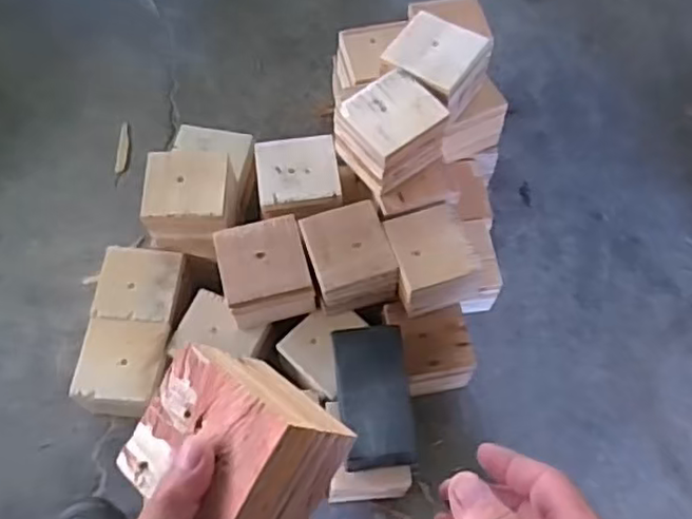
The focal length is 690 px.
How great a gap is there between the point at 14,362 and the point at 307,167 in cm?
44.2

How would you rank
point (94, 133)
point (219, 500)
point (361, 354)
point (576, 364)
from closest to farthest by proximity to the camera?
point (219, 500) → point (361, 354) → point (576, 364) → point (94, 133)

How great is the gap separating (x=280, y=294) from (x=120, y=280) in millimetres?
211

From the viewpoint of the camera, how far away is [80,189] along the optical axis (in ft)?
3.208

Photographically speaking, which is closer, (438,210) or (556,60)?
(438,210)

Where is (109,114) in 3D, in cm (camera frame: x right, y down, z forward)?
(-35.6, -21.8, 104.4)

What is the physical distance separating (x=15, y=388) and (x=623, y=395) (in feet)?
2.405

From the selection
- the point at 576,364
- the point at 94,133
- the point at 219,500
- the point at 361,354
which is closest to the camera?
the point at 219,500

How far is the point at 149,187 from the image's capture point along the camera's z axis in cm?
79.2

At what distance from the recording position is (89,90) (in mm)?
1066

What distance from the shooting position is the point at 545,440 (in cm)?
77.8

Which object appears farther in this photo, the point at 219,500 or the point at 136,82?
the point at 136,82

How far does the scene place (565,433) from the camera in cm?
78.4

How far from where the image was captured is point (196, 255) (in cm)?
83.7

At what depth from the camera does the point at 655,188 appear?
94.2 cm

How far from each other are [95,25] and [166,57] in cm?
13.9

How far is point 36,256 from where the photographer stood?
3.058 ft

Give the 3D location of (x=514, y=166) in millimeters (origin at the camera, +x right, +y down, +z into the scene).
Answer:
(236, -131, 971)

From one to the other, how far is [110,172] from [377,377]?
1.729 feet

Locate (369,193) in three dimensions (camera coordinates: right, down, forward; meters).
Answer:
(0.028, -0.076, 0.804)

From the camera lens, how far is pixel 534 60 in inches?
41.04

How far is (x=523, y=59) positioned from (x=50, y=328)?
0.770 m
